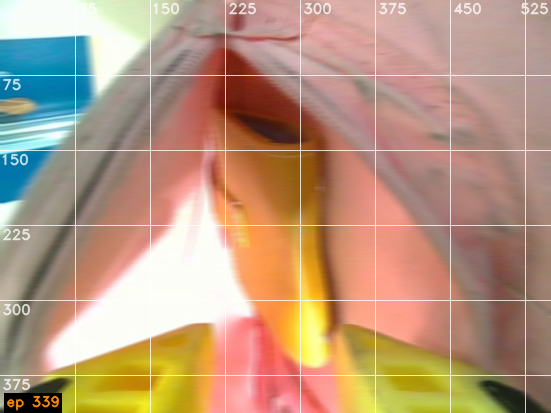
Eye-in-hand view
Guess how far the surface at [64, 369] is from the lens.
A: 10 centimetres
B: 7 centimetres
B: 7 centimetres

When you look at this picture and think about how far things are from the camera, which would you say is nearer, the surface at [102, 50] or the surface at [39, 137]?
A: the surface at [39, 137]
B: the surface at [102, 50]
B: the surface at [102, 50]

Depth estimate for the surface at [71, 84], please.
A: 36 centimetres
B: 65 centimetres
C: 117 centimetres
B: 65 centimetres

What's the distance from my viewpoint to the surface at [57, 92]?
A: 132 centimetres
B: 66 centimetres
B: 66 centimetres

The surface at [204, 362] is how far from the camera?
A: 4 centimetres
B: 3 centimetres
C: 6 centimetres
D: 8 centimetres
D: 8 centimetres

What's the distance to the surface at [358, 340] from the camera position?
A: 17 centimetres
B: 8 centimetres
B: 8 centimetres

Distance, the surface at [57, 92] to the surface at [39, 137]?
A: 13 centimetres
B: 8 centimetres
A: 13 centimetres

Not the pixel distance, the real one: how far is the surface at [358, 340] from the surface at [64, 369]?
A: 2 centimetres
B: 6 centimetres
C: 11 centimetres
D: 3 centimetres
B: 6 centimetres

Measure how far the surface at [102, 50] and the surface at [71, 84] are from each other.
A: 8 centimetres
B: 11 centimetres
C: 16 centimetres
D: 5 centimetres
B: 11 centimetres

